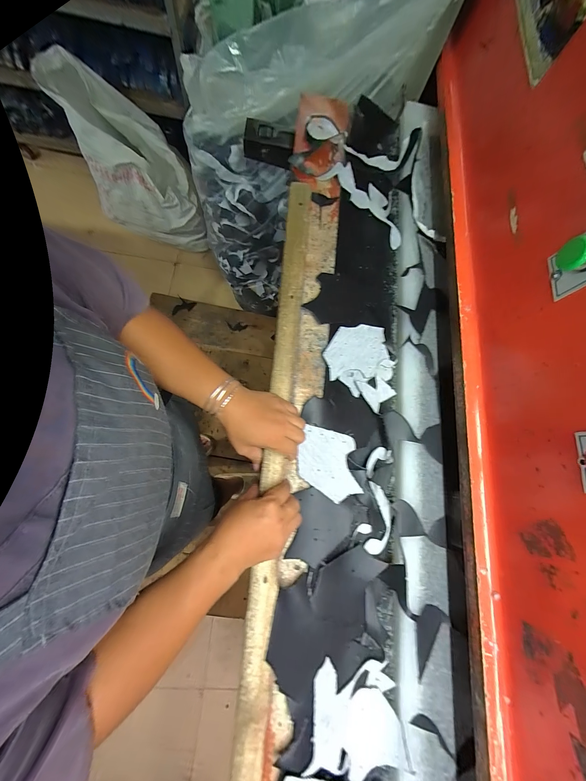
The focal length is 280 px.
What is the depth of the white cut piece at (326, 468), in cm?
46.0
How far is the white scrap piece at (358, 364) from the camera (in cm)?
52.5
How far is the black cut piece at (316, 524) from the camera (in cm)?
43.1
